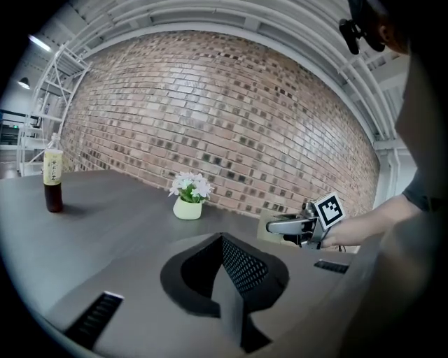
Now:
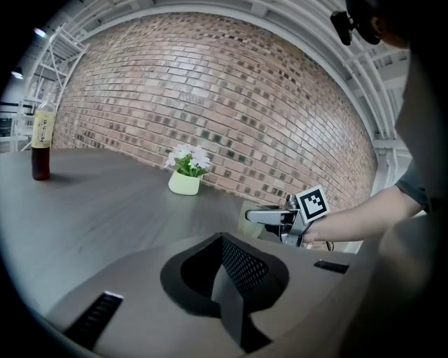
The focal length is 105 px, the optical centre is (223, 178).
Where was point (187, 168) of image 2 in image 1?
[190, 196]
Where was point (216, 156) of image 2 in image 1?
[217, 178]
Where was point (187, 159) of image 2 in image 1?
[190, 189]
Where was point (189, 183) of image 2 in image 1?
[192, 209]
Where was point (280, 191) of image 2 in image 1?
[281, 207]
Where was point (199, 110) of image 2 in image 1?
[199, 134]
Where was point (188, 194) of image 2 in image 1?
[192, 218]
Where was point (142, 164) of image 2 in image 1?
[147, 187]
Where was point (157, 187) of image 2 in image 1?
[163, 212]
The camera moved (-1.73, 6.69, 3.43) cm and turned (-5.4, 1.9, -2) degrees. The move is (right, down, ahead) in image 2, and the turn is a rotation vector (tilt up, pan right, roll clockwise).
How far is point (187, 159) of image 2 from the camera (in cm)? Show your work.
Same point in image 1: (190, 189)
Lens distortion: small
Corrected for the turn = (190, 189) rotated by (5.4, -1.9, 2) degrees = (186, 178)
Shift in y = 178 - 159 = 19 px
Pixels from centre = 178 - 178 = 0 px
Depth = (focal length * move down - pixels from centre * move ahead) / shift = (105 * 6.69 - 0 * 3.43) / 19 = (702.45 - 0) / 19 = 702.45 / 19 = 37.0 cm
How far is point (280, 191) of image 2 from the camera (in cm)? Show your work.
Same point in image 1: (281, 207)
Lens distortion: too large to triangulate
Depth by eye ~ 73.7 cm
